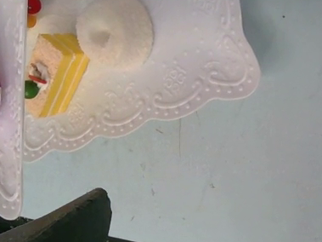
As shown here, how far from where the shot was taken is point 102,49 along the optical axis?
281 mm

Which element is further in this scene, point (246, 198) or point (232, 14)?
point (246, 198)

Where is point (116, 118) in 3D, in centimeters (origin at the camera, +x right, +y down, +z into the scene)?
(-3.6, -0.1, 31.4)

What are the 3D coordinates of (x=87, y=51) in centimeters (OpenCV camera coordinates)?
(-5.3, -5.1, 28.8)

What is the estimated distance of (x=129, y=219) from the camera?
356 mm

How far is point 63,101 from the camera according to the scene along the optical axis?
0.332 metres

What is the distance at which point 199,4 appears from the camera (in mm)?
264

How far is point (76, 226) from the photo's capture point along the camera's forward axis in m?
0.118

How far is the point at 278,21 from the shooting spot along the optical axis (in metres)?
0.247

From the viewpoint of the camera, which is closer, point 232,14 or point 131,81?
point 232,14

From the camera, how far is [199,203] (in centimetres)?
31.4

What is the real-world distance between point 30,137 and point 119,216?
0.111 metres

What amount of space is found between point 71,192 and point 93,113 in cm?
10.1

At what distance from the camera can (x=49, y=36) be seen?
304mm

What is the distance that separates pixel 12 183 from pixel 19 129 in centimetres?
3.2

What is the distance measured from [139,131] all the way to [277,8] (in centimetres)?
15.1

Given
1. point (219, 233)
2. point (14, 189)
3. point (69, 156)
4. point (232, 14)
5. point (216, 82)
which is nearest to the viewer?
point (14, 189)
